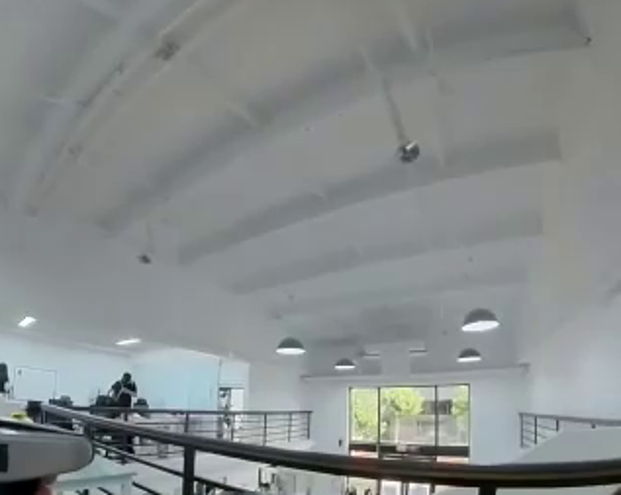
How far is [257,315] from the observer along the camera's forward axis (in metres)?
6.109

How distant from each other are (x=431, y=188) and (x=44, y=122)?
164.07 inches

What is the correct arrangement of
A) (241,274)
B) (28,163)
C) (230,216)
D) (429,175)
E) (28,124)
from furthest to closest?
1. (241,274)
2. (230,216)
3. (429,175)
4. (28,163)
5. (28,124)

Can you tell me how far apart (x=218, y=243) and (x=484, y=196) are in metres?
3.819

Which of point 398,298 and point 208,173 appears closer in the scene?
point 208,173

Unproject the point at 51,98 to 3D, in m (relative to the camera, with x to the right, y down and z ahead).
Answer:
(-1.943, -1.387, 1.871)

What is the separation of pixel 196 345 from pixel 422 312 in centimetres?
479.4

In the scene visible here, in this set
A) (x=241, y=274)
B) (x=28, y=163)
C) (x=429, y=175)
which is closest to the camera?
(x=28, y=163)

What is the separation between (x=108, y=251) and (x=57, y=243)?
31.92 inches

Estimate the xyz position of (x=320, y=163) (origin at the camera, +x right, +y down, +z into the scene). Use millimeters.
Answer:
(122, -946, 3487)

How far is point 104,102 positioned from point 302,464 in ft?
9.084

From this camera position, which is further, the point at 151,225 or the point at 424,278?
the point at 424,278

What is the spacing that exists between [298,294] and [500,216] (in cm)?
389.9

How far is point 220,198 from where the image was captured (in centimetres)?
382.2

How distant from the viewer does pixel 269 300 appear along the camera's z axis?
20.831 feet

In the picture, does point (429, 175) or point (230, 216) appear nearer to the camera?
point (429, 175)

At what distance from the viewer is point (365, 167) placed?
3.593 m

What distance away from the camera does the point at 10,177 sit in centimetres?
239.3

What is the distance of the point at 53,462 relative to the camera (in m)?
0.111

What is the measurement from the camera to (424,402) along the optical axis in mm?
6110

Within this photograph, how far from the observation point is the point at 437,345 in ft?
21.294

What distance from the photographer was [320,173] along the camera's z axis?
143.43 inches

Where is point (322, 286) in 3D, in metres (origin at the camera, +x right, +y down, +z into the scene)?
(0.248, 0.773, 6.029)
